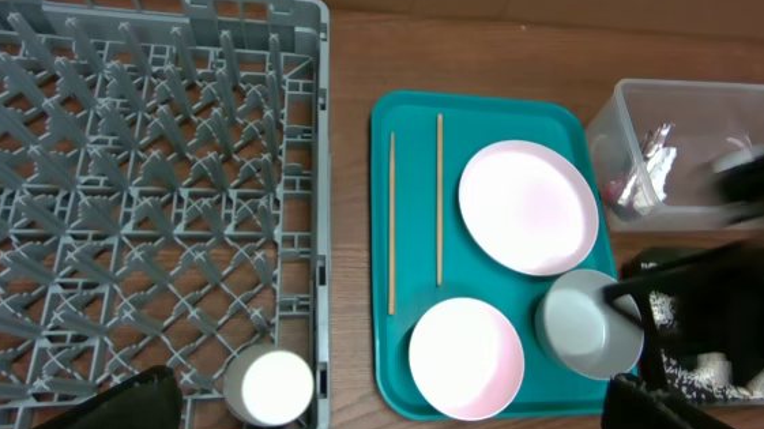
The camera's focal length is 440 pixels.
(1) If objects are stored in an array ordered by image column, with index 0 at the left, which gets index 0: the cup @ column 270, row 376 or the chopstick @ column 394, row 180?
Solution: The cup.
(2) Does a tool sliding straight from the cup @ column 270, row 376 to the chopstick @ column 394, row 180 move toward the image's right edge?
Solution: Yes.
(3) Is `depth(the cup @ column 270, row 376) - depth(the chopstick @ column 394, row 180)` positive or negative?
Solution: Negative.
